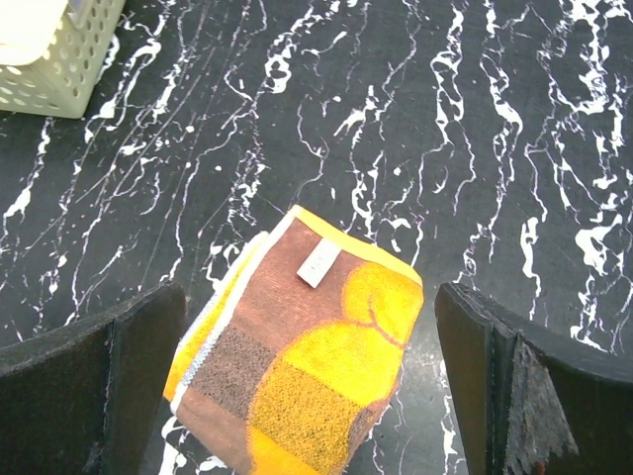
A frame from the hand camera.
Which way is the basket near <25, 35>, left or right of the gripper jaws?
Left.
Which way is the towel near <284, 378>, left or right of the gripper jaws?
Left.
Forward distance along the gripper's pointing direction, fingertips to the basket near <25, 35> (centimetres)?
The basket near <25, 35> is 33.6 centimetres ahead.
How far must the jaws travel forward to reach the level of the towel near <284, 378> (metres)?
0.028 metres.
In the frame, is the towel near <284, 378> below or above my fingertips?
The towel near <284, 378> appears below the fingertips in the frame.
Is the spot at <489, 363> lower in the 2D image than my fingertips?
Yes.
